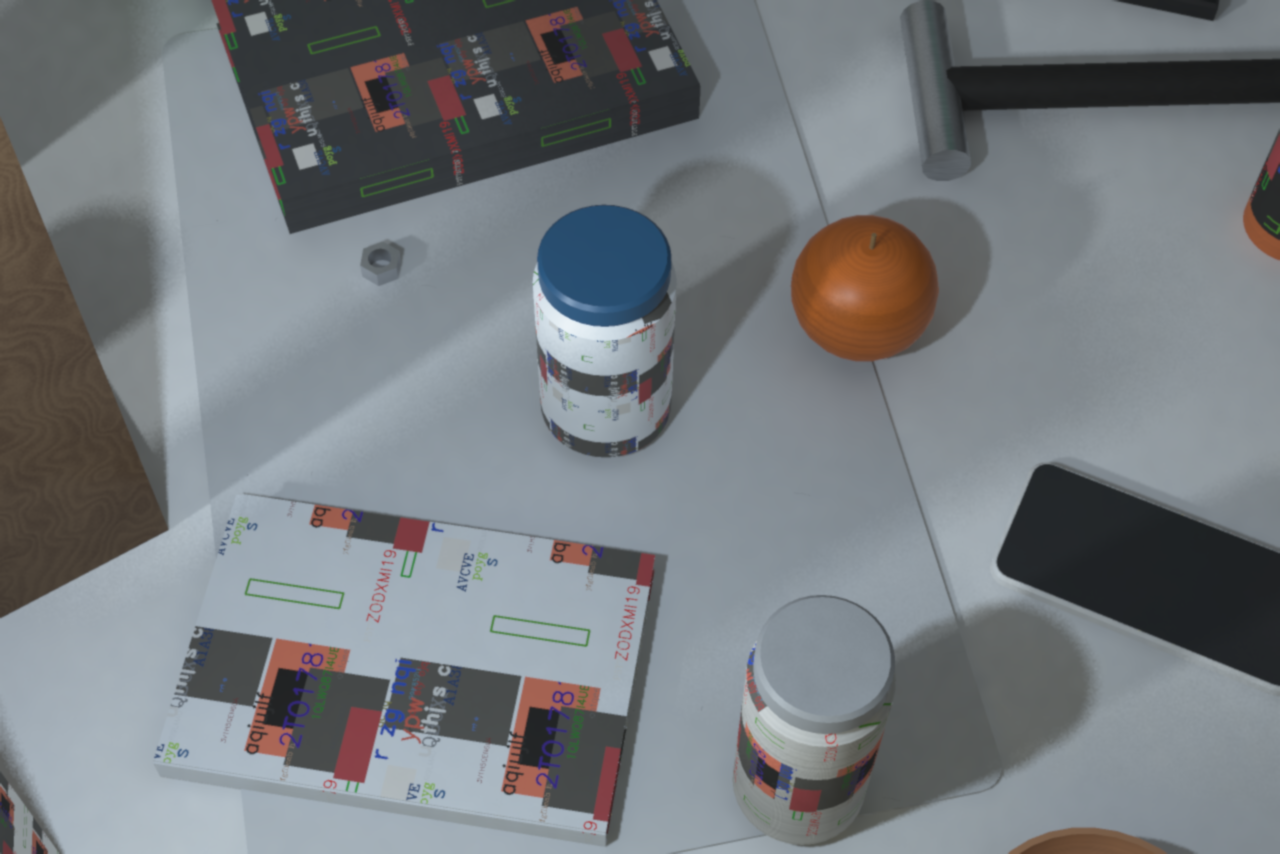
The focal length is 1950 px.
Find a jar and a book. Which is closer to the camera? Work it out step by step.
Jar: pixel (812, 718), depth ~ 75.6 cm
Book: pixel (412, 669), depth ~ 89.7 cm
Compare the depths: 75.6 < 89.7
Closer to the camera: jar
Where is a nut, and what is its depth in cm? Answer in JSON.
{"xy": [378, 255], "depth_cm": 103.6}
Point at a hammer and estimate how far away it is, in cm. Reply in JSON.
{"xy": [1050, 87], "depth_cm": 108.3}
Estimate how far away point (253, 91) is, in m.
1.06
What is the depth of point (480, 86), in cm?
106.8
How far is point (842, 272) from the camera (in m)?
0.96
